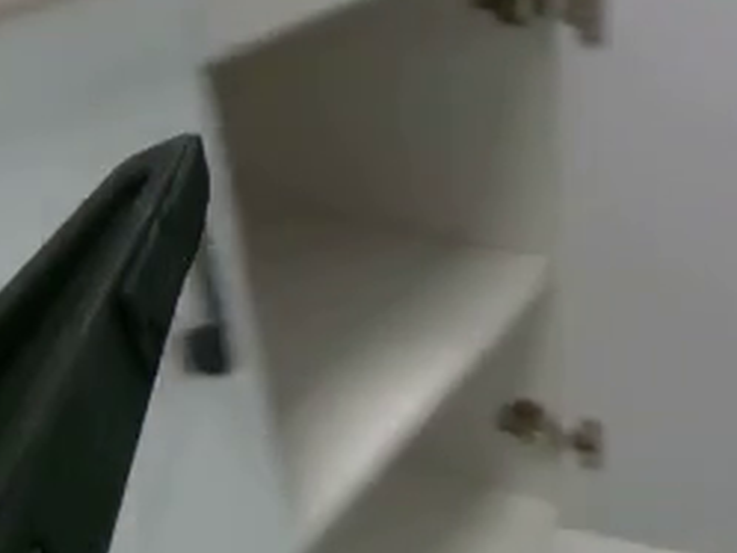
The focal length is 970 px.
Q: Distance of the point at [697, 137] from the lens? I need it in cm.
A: 71.4 cm
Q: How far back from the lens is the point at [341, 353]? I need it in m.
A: 0.785 m
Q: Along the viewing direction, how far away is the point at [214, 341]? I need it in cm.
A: 48.6 cm
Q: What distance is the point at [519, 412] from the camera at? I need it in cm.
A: 90.8 cm
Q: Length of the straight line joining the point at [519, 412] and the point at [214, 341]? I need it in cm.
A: 48.3 cm
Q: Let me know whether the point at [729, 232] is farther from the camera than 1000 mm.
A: No
